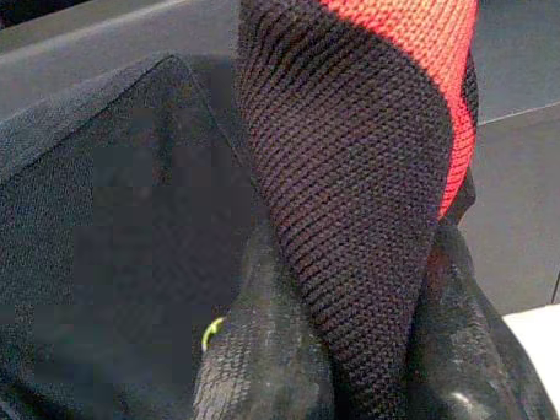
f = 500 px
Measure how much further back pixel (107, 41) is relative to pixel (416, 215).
My estimate is 45.2 cm.

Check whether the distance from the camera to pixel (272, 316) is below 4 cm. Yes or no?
no

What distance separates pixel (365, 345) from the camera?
Maybe 6.1 cm.

